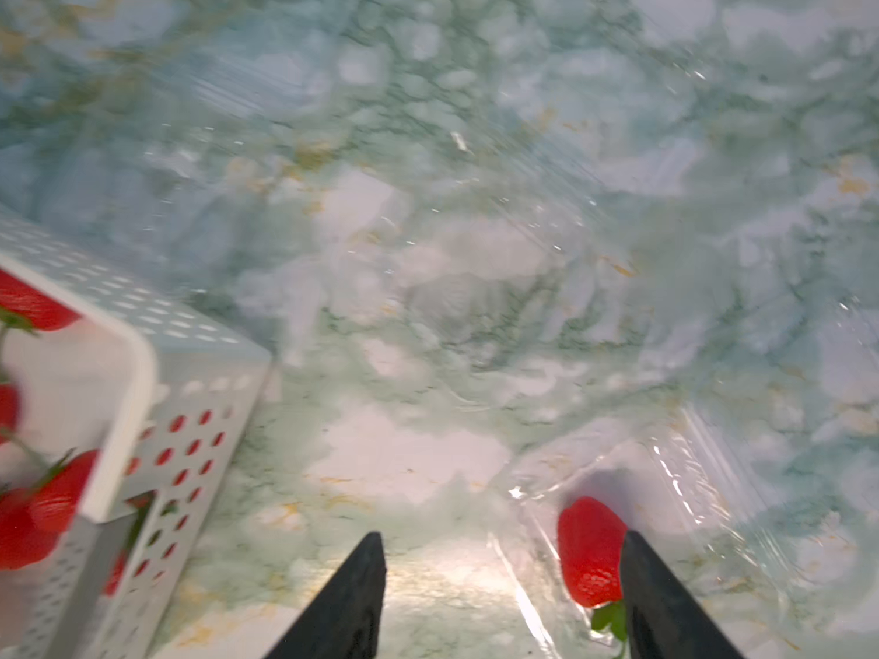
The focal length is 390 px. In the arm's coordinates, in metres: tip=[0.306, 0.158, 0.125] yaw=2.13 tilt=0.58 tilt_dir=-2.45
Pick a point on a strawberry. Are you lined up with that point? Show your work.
Strawberry: at (55, 500)
Where the gripper would land: (506, 460)
Error right in the picture ≈ -0.232 m
Error up in the picture ≈ -0.021 m
Picture right, in the arm's axes = (cos(yaw), sin(yaw)) = (cos(2.13), sin(2.13)) = (-0.531, 0.848)
Picture up, in the arm's axes = (-sin(yaw), cos(yaw)) = (-0.848, -0.531)
Move = error right * picture right + error up * picture up = -0.232 * (-0.531, 0.848) + (-0.021) * (-0.848, -0.531) = (0.141, -0.186) m
New position = tip + move = (0.306, 0.158) + (0.141, -0.186) = (0.447, -0.028) m
Length of the move = sqrt(0.141^2 + (-0.186)^2) = 0.233 m
Lined up (within 0.02 m)? 0.233 >= 0.02, so no
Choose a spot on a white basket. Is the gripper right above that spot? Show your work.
White basket: at (207, 361)
Where the gripper would land: (506, 460)
Error right in the picture ≈ -0.130 m
Error up in the picture ≈ 0.046 m
Picture right, in the arm's axes = (cos(yaw), sin(yaw)) = (cos(2.13), sin(2.13)) = (-0.531, 0.848)
Picture up, in the arm's axes = (-sin(yaw), cos(yaw)) = (-0.848, -0.531)
Move = error right * picture right + error up * picture up = -0.130 * (-0.531, 0.848) + 0.046 * (-0.848, -0.531) = (0.030, -0.135) m
New position = tip + move = (0.306, 0.158) + (0.030, -0.135) = (0.336, 0.023) m
Length of the move = sqrt(0.030^2 + (-0.135)^2) = 0.138 m
Lined up (within 0.02 m)? 0.138 >= 0.02, so no
